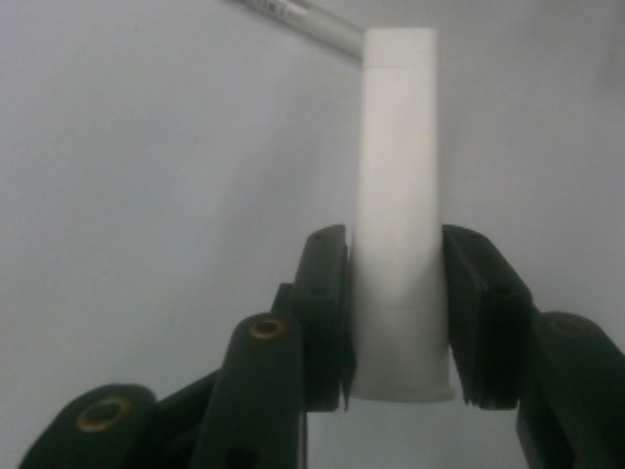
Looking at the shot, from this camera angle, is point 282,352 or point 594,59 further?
point 594,59

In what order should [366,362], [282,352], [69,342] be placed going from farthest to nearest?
[69,342], [366,362], [282,352]

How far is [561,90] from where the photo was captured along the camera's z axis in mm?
178

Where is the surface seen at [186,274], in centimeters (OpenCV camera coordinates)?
(-4.5, 1.4, 15.9)

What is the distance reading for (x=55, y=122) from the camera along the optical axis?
178mm

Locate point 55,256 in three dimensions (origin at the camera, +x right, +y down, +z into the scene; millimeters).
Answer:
(-92, 8, 162)

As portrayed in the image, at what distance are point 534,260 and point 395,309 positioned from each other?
0.095m

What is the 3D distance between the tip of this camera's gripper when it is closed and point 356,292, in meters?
0.023

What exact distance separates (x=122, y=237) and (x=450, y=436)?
13.7 centimetres

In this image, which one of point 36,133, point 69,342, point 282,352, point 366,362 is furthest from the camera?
point 36,133

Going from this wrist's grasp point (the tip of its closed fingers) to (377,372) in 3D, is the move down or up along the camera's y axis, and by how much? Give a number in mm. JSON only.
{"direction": "down", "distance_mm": 21}

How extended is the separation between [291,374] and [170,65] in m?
0.164

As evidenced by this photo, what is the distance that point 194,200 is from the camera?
0.547ft

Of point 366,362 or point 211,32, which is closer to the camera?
point 366,362

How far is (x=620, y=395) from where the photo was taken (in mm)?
52

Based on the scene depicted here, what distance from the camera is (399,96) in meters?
0.103

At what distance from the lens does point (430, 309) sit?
0.089 meters

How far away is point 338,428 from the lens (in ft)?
0.464

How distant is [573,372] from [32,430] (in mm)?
161

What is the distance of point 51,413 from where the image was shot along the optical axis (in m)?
0.146

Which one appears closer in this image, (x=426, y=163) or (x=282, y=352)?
(x=282, y=352)

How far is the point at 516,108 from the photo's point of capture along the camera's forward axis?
176 millimetres

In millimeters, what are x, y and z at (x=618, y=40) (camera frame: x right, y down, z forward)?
(145, -92, 186)

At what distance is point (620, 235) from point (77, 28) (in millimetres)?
242

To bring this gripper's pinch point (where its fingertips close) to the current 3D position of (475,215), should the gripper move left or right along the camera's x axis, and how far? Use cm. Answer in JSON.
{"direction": "right", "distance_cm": 4.4}

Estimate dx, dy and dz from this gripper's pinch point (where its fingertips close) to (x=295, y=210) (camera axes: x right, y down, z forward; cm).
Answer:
(-2.7, -1.7, 5.3)
